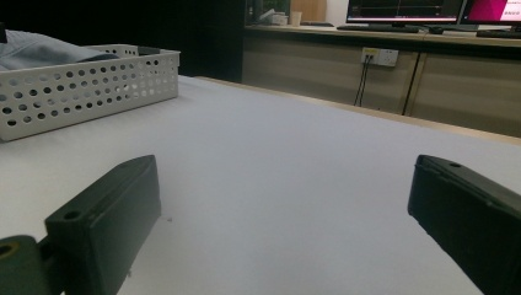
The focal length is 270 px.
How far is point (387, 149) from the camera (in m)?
0.328
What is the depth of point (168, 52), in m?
0.490
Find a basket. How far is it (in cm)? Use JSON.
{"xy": [92, 86], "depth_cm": 38.3}
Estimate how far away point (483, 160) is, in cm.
30.0
